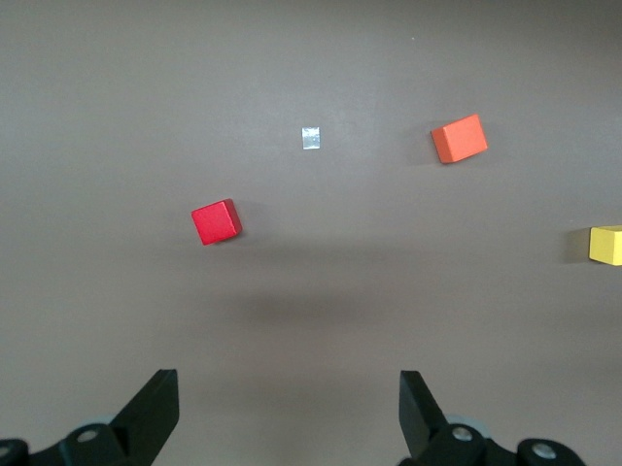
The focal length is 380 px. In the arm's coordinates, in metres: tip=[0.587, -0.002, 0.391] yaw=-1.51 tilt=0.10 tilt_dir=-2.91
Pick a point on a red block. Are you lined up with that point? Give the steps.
Red block: at (217, 220)
Going straight down, the gripper lands at: (302, 229)
Error right in the image ~ -0.112 m
Error up in the image ~ 0.023 m
Image right, in the arm's axes = (cos(yaw), sin(yaw)) = (cos(-1.51), sin(-1.51)) = (0.061, -0.998)
Image up, in the arm's axes = (-sin(yaw), cos(yaw)) = (0.998, 0.061)
Move = error right * image right + error up * image up = -0.112 * (0.061, -0.998) + 0.023 * (0.998, 0.061) = (0.016, 0.113) m
New position = tip + move = (0.587, -0.002) + (0.016, 0.113) = (0.603, 0.111) m
Length of the move = sqrt(0.016**2 + 0.113**2) = 0.114 m
Lined up (within 0.02 m)? 0.114 >= 0.02, so no
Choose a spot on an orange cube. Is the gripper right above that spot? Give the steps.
Orange cube: at (459, 140)
Going straight down, the gripper lands at: (302, 229)
Error right in the image ~ 0.211 m
Error up in the image ~ 0.122 m
Image right, in the arm's axes = (cos(yaw), sin(yaw)) = (cos(-1.51), sin(-1.51)) = (0.061, -0.998)
Image up, in the arm's axes = (-sin(yaw), cos(yaw)) = (0.998, 0.061)
Move = error right * image right + error up * image up = 0.211 * (0.061, -0.998) + 0.122 * (0.998, 0.061) = (0.135, -0.203) m
New position = tip + move = (0.587, -0.002) + (0.135, -0.203) = (0.722, -0.205) m
Length of the move = sqrt(0.135**2 + (-0.203)**2) = 0.244 m
Lined up (within 0.02 m)? 0.244 >= 0.02, so no
